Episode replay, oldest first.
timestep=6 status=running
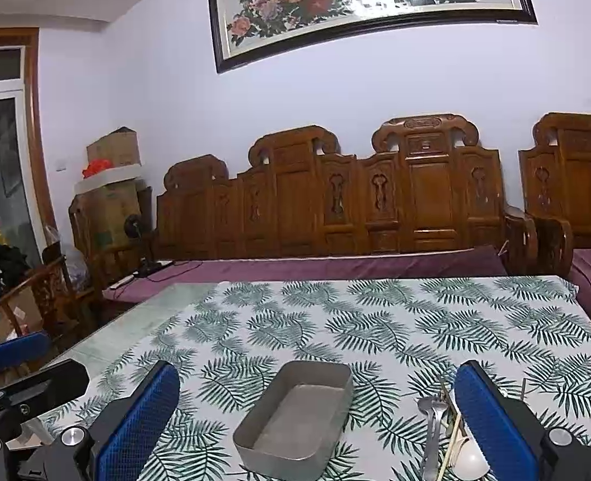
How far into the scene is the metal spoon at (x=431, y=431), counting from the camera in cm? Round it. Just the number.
39

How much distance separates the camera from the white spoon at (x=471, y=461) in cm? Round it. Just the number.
30

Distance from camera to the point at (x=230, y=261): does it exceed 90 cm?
Yes.

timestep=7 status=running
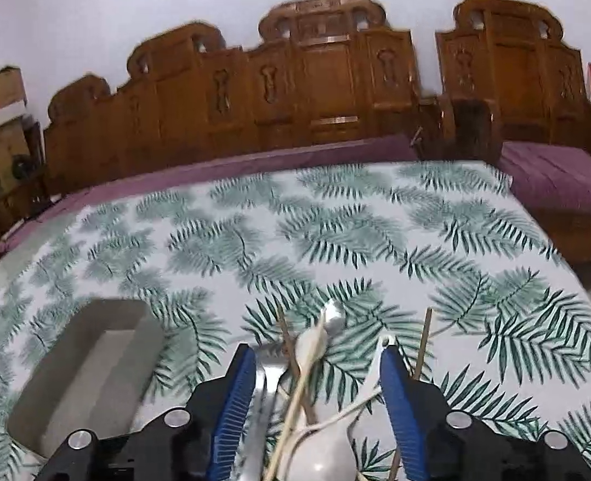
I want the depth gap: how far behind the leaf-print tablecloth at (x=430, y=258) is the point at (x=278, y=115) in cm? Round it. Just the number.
94

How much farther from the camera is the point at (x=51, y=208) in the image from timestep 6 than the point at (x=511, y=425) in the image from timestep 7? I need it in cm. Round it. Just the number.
177

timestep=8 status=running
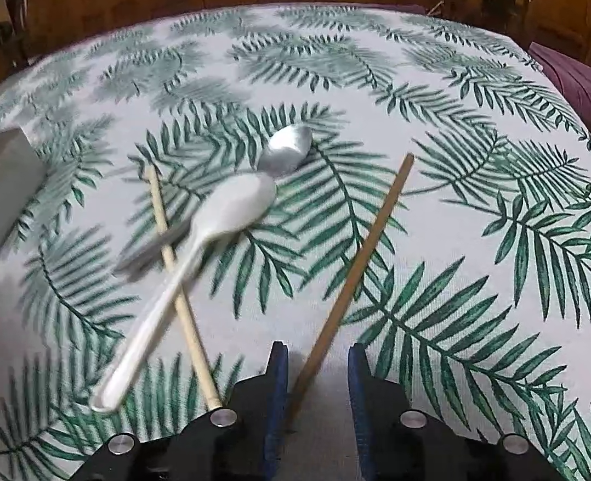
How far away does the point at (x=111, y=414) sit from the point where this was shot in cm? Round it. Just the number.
12

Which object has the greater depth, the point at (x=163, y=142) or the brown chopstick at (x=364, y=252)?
point at (x=163, y=142)

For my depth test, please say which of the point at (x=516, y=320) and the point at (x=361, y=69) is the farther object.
point at (x=361, y=69)

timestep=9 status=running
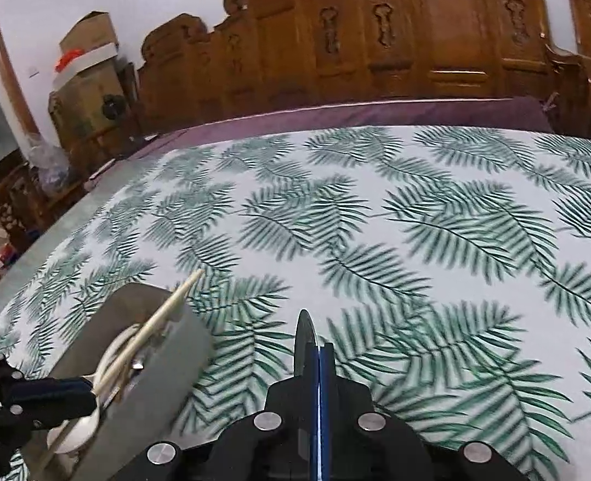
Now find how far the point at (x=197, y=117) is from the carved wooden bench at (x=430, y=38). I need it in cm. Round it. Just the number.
121

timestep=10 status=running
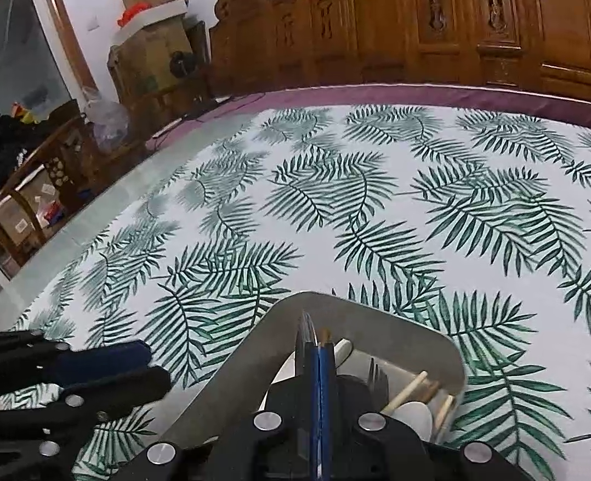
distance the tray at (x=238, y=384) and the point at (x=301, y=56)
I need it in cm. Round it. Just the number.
152

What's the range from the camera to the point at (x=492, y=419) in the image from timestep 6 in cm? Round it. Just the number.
8

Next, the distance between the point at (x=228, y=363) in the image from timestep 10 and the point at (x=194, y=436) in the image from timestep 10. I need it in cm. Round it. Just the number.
5

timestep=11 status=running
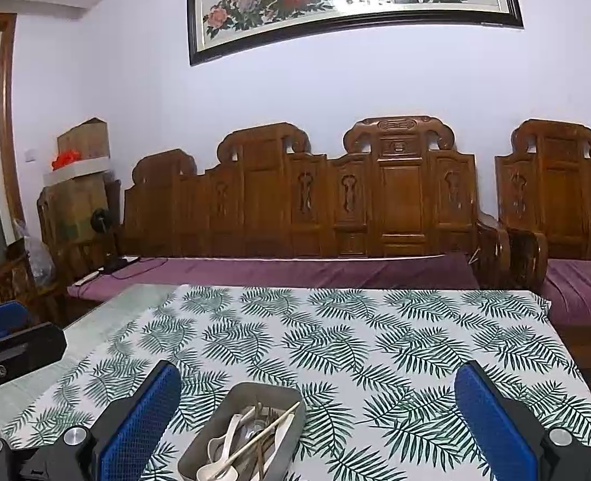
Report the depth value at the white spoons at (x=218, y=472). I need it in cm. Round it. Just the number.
37

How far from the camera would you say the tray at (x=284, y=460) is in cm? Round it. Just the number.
38

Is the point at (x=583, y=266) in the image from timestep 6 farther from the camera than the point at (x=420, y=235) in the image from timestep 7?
Yes.

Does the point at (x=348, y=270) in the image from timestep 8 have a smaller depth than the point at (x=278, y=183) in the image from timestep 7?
Yes.

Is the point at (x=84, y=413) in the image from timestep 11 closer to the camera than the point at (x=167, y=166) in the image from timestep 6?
Yes.

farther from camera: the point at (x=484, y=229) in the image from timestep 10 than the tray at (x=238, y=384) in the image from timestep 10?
Yes.

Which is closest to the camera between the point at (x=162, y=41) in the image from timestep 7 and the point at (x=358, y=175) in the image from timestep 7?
point at (x=358, y=175) in the image from timestep 7

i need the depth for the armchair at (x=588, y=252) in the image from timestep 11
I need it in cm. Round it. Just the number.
114

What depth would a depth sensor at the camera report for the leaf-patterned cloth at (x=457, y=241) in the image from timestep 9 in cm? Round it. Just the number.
31

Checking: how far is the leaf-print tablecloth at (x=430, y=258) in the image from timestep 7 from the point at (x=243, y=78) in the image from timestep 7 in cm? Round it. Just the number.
124

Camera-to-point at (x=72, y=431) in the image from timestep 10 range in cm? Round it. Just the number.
9

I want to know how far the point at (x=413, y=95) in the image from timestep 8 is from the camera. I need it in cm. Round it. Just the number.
26

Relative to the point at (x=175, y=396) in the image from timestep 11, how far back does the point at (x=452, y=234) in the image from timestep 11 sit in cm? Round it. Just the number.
130

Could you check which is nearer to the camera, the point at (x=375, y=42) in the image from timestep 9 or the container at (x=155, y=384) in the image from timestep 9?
container at (x=155, y=384) in the image from timestep 9

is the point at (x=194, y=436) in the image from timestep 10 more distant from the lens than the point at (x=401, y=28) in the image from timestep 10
No.

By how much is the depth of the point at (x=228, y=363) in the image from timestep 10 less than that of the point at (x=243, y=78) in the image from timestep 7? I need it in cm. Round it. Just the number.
115

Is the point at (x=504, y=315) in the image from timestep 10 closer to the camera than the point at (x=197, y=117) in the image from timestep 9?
Yes.

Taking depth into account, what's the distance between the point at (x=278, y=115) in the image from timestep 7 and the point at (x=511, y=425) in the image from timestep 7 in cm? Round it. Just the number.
135

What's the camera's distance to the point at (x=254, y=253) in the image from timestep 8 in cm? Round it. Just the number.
17

